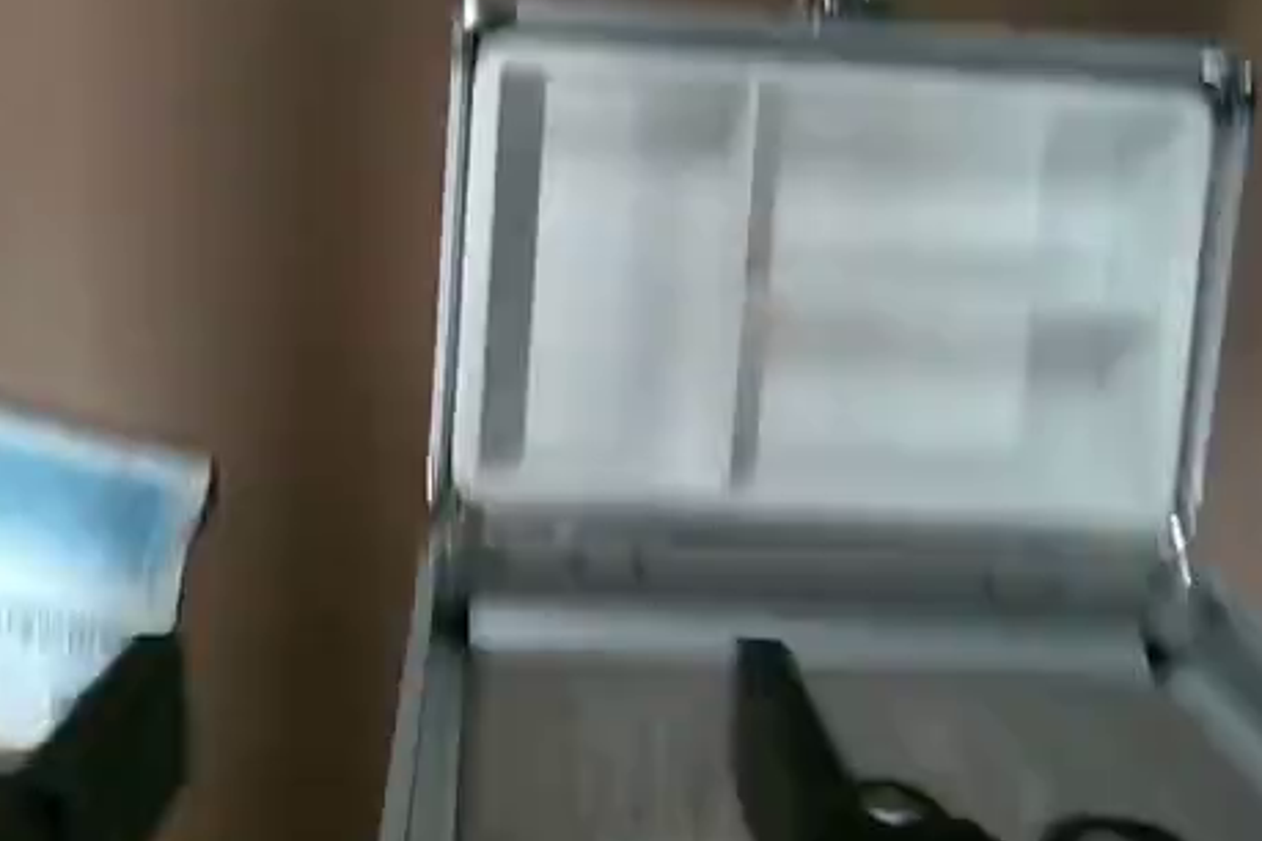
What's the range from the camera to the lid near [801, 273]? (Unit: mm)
That's 352 millimeters.
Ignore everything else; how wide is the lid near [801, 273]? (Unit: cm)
Maybe 16.1 centimeters.
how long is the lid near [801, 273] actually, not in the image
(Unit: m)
It's about 0.244 meters long.
